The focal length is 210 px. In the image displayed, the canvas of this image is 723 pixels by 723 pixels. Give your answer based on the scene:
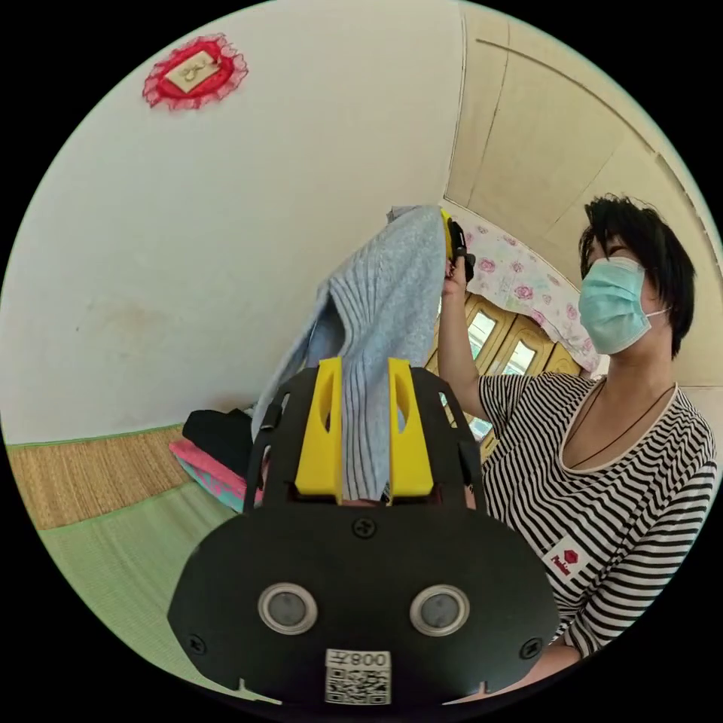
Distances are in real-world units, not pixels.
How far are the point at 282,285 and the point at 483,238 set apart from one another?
4.375 ft

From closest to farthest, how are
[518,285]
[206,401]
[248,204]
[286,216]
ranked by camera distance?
[248,204] < [286,216] < [206,401] < [518,285]

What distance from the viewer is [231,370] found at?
2.737 feet

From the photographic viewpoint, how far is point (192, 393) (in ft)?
2.236

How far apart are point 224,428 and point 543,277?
76.48 inches

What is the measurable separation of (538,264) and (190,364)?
2.055 meters

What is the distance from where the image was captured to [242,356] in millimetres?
849

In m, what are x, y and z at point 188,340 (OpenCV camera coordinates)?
(-0.578, -0.093, 0.549)

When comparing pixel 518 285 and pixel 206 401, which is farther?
pixel 518 285

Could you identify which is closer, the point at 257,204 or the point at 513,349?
the point at 257,204

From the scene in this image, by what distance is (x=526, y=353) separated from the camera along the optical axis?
1213mm

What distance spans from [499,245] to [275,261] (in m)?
1.430

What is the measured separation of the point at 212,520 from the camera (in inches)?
18.35

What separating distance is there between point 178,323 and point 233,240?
0.297 meters

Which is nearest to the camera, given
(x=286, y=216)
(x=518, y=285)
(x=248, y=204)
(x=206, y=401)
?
(x=248, y=204)

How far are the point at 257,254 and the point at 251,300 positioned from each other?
18.2 centimetres

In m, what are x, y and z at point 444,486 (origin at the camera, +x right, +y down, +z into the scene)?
(0.027, 0.039, 0.062)

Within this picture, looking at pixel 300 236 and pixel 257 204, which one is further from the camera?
pixel 300 236

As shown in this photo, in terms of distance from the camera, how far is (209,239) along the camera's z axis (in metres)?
0.411

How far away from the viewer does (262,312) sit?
79.7 cm

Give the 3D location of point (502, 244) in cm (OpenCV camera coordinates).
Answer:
(97.3, -87.5, 114.1)

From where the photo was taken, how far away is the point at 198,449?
57.0 cm

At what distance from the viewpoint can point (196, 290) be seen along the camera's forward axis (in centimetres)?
47.6
